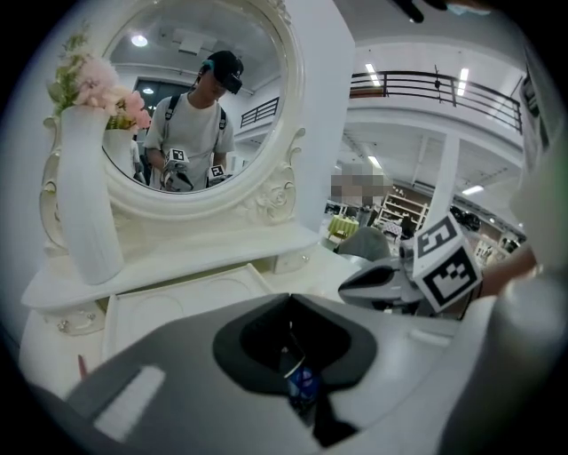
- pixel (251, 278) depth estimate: 0.226 meters.
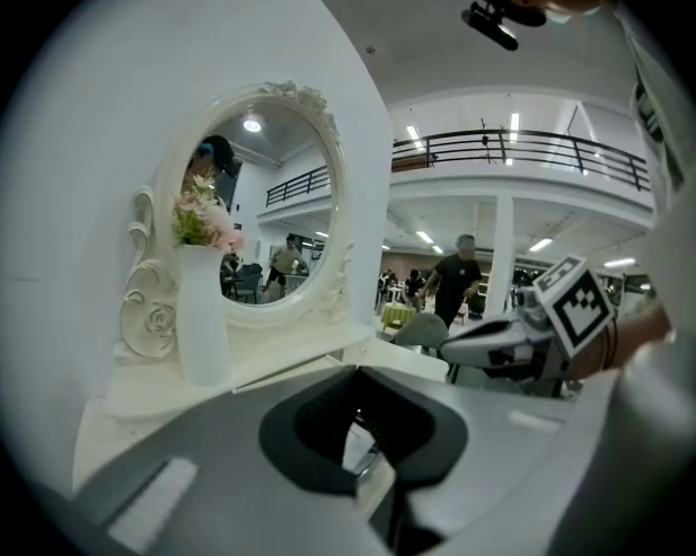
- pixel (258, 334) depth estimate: 0.409 meters.
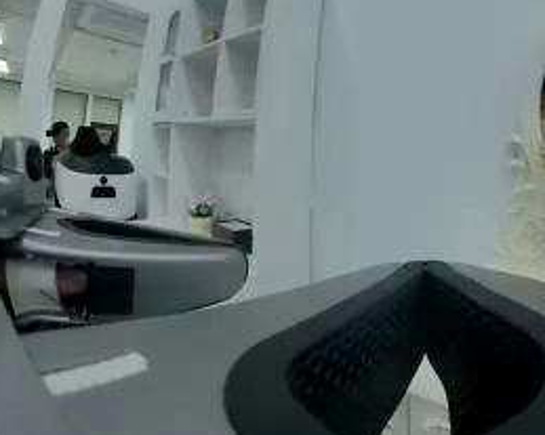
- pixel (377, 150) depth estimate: 0.977 meters.
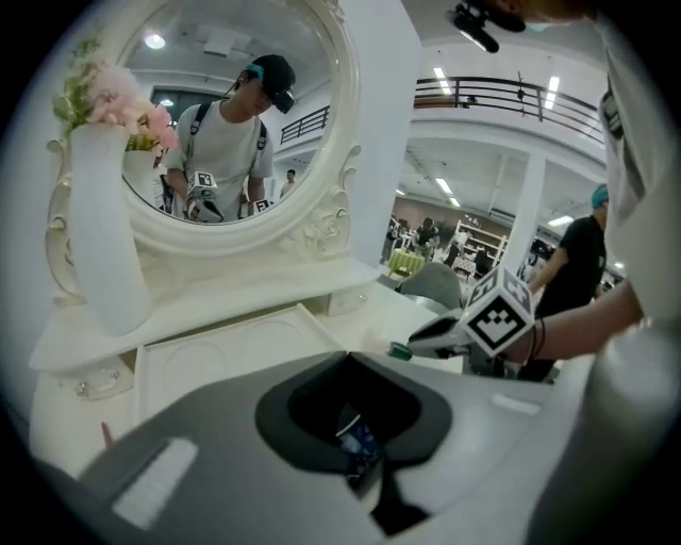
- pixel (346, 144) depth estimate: 0.334 meters.
